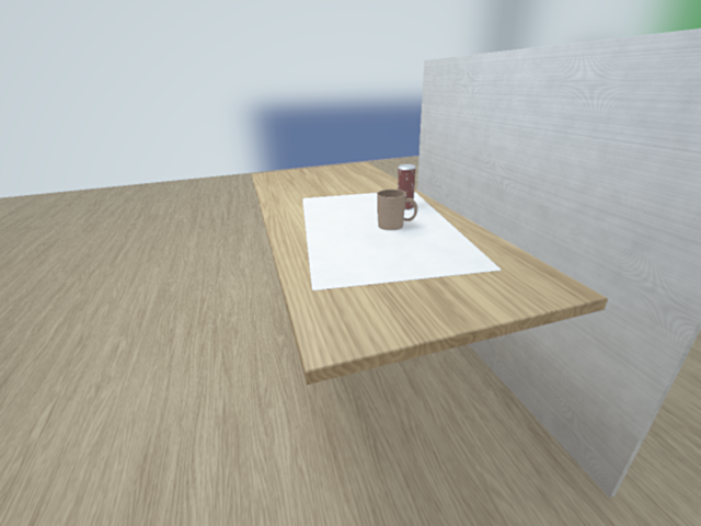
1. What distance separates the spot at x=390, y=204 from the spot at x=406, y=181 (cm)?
17.9 centimeters.
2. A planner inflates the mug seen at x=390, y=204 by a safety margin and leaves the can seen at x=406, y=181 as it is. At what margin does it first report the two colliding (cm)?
9.9 centimeters.
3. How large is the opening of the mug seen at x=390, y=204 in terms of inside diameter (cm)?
7.5 centimeters.
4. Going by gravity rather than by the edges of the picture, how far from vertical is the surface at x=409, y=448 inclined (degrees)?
90 degrees.
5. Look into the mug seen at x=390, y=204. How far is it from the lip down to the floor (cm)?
8.7 centimeters.
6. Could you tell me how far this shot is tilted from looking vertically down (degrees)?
63 degrees.
